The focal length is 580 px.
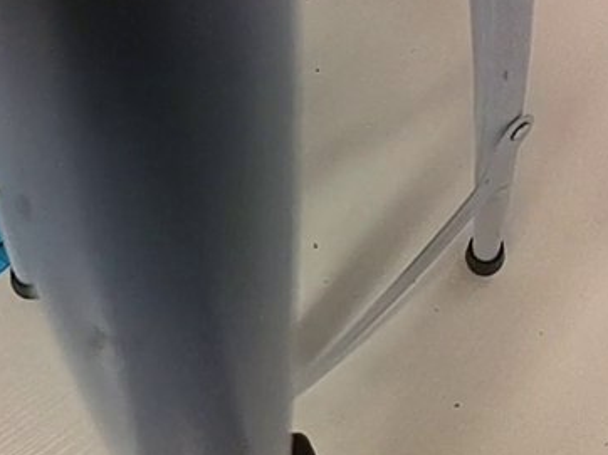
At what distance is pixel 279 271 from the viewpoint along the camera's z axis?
27.4cm

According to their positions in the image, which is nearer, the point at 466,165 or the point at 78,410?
the point at 78,410

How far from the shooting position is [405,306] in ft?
0.908

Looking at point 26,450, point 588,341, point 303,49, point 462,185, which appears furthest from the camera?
point 303,49

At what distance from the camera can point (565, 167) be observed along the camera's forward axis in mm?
320

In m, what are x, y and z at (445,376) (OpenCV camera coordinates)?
(0.067, 0.070, 0.259)

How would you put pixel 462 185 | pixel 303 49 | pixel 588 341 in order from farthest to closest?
pixel 303 49, pixel 462 185, pixel 588 341

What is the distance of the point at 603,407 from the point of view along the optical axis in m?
0.251

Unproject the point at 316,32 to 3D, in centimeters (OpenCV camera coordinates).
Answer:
(1.0, -12.9, 36.9)

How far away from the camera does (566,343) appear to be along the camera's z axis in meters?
0.267

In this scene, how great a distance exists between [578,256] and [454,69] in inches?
5.65

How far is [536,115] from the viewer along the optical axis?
0.340 metres

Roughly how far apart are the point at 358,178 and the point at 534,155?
10.9cm

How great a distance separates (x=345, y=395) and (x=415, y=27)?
25.0 cm

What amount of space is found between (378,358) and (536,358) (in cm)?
7.9

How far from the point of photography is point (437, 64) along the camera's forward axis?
358 mm

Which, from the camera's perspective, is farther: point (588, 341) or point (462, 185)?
point (462, 185)

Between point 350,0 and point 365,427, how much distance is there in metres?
0.286

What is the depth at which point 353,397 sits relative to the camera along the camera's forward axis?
0.254 meters

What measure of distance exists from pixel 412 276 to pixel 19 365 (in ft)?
0.642

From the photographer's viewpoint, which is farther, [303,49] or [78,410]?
[303,49]

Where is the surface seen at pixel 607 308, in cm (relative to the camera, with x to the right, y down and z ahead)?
(16.0, 4.5, 27.6)

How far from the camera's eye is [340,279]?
28.2 centimetres
